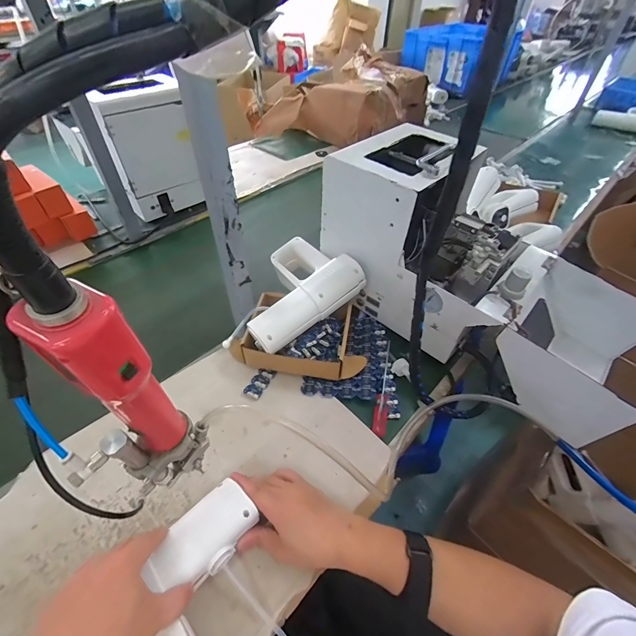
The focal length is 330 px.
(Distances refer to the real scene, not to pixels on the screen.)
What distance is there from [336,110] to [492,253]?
89.2cm

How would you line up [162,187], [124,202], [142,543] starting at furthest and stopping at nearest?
1. [162,187]
2. [124,202]
3. [142,543]

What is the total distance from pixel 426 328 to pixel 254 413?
0.309 m

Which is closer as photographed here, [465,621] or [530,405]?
[465,621]

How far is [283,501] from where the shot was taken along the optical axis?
0.385m

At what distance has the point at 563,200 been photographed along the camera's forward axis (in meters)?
0.988

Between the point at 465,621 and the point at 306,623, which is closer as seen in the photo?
the point at 465,621

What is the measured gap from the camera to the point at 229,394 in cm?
51.6

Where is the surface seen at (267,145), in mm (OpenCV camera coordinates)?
(-191, -654, 1256)

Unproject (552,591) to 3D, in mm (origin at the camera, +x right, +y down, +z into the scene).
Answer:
(235, 274, 333)

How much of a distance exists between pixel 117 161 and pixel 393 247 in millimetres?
653

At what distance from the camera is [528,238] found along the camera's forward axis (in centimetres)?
74.6

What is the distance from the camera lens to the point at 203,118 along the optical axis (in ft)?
1.159

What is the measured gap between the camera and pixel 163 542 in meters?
0.339

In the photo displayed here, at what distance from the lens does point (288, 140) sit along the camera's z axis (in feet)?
4.139

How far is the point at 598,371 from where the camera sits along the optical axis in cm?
59.0

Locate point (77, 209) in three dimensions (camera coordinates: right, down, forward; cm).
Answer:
(-57.7, -26.1, 79.7)

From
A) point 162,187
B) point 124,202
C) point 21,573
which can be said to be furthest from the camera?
point 162,187

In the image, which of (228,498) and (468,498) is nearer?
(228,498)

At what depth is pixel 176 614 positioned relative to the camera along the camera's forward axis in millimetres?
295

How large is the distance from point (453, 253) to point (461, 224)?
68mm

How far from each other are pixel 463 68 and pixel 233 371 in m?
1.770

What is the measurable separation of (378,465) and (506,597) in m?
0.183
